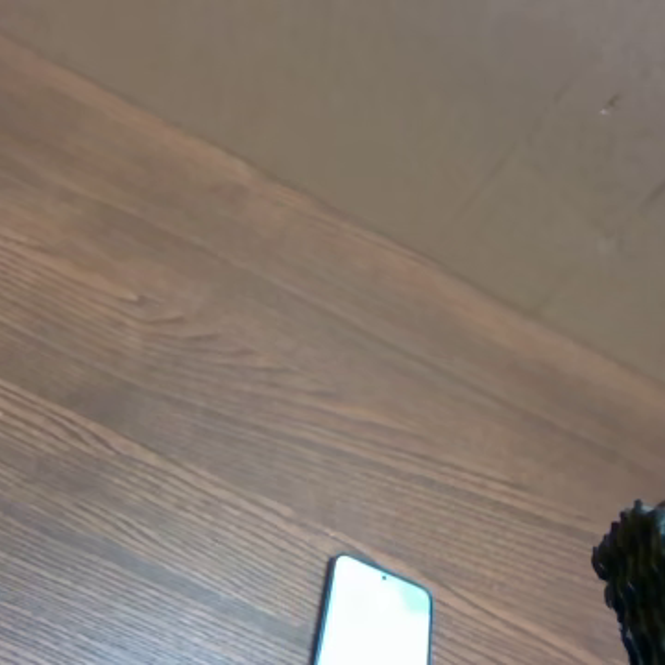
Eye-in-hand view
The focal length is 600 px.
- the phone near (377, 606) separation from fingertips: 0.327 m
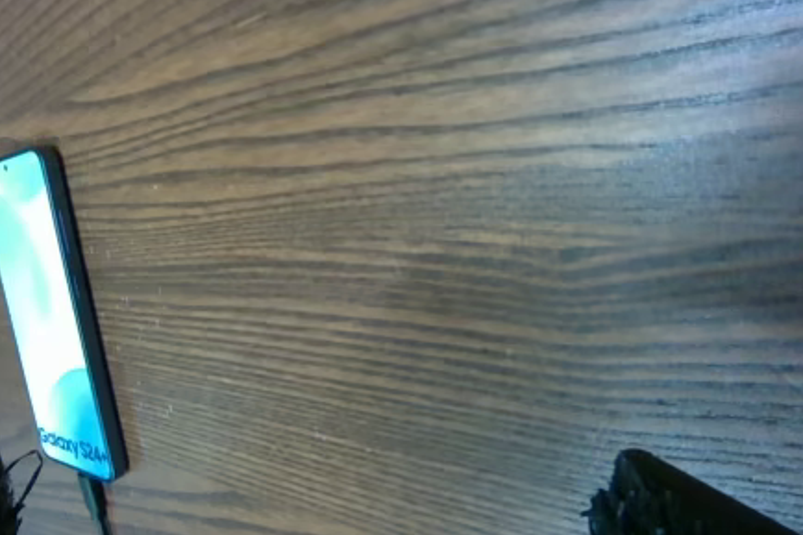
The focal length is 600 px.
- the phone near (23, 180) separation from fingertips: 0.232 m
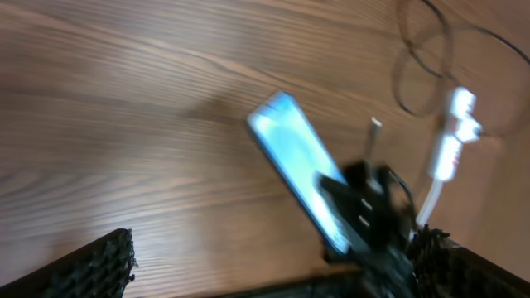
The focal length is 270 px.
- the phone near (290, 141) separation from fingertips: 0.164 m
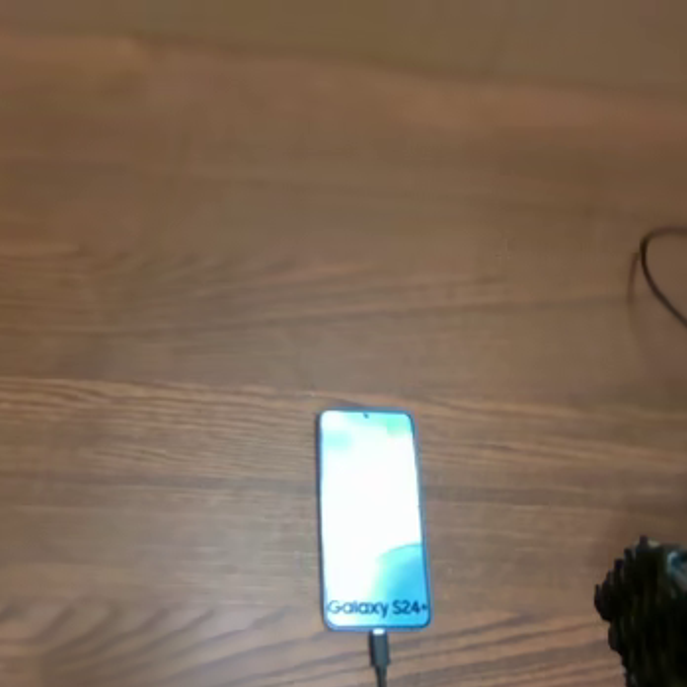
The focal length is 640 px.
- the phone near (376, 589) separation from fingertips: 0.382 m
